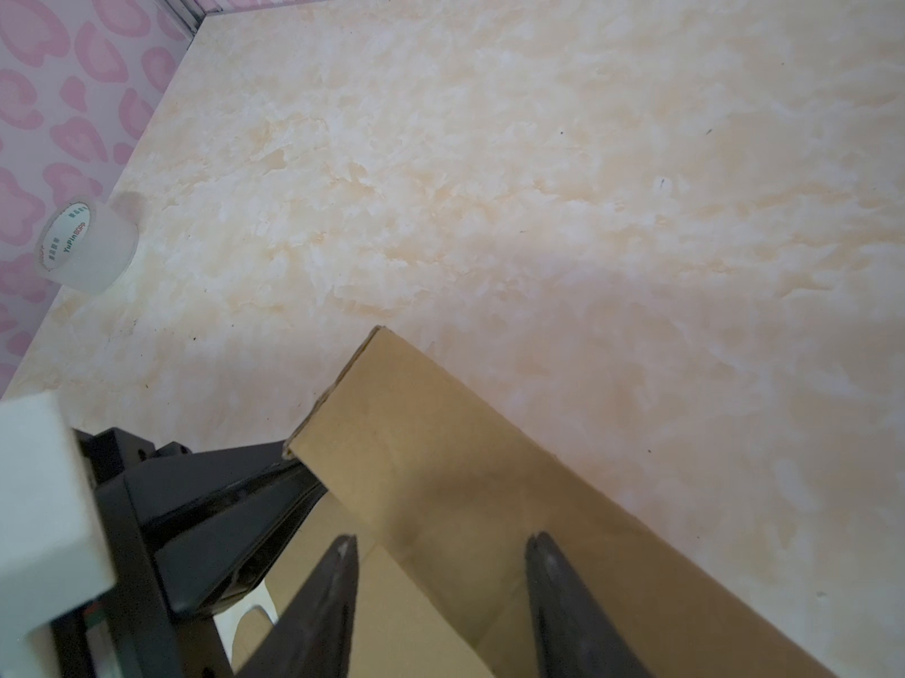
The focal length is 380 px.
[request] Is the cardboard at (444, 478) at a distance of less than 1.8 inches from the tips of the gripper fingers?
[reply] yep
